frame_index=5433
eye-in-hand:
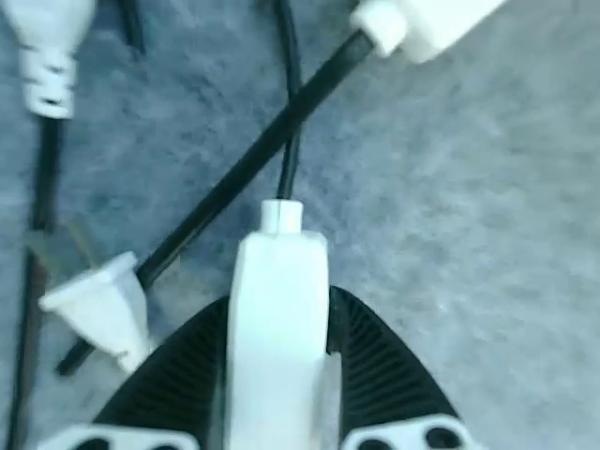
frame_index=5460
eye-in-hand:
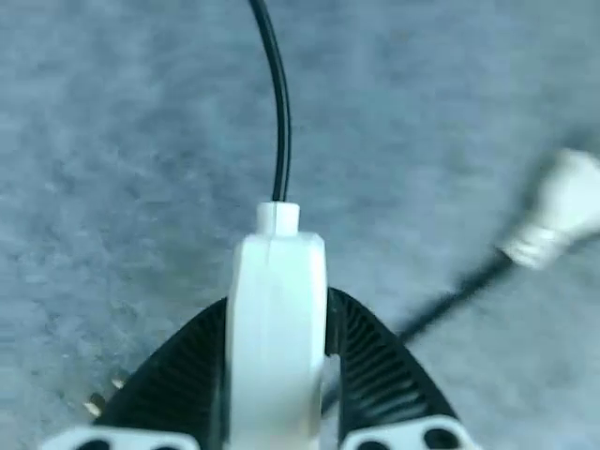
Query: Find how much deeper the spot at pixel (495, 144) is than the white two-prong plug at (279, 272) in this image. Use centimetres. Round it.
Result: 4 cm
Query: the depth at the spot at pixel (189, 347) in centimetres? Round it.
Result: 10 cm
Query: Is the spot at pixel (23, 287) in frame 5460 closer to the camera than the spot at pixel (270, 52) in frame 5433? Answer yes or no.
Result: no
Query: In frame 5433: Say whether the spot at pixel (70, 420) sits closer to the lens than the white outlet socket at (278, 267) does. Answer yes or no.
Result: no
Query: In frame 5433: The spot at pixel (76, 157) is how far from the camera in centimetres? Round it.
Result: 11 cm
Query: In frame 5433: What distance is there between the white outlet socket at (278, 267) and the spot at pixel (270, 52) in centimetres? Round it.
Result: 6 cm
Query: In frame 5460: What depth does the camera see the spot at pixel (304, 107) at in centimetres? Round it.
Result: 13 cm
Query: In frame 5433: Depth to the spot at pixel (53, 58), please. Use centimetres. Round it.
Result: 10 cm
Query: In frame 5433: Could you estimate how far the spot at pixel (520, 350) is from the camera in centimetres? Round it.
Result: 15 cm
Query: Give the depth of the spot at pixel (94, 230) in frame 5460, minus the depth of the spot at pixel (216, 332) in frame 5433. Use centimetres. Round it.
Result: 3 cm
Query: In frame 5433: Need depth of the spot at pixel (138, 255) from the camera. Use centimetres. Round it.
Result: 12 cm
